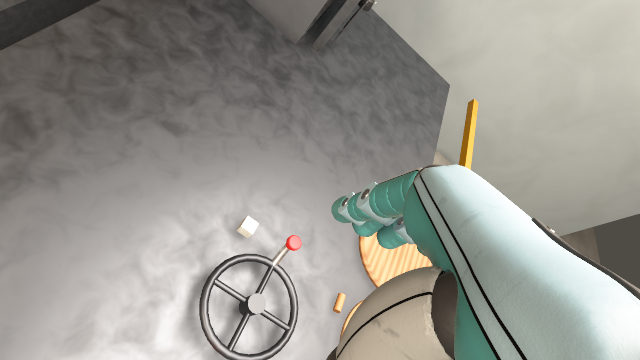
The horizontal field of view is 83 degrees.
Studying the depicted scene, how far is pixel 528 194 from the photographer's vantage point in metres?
3.002

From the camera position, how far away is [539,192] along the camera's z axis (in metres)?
2.950

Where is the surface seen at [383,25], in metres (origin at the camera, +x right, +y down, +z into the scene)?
(0.265, -0.644, 1.506)

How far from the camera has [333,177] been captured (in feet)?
3.218

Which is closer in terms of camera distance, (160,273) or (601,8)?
(160,273)

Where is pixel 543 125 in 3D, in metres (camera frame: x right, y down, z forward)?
(1.575, -0.384, 2.545)

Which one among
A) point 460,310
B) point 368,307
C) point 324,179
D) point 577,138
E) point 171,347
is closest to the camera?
point 460,310

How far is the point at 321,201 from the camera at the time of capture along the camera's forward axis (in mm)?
922

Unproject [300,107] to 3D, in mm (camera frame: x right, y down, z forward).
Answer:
(-55, -205, 1023)

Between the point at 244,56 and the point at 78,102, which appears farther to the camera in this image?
the point at 244,56

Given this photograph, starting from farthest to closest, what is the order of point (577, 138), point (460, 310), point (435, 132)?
point (577, 138)
point (435, 132)
point (460, 310)

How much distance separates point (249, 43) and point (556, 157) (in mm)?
2576

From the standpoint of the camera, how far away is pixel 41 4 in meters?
1.480

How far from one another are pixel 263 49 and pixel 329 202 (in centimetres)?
48.3

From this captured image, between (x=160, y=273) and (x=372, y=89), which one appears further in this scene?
(x=372, y=89)

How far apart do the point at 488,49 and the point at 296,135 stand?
1.914 metres

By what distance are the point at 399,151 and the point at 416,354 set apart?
1142 mm

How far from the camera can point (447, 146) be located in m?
2.951

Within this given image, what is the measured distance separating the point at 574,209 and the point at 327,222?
2.902 m

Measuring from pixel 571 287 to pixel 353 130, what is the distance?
1056 mm

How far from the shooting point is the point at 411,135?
127.9 centimetres

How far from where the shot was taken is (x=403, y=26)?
240.8 centimetres

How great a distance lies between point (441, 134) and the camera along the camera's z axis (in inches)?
113.84
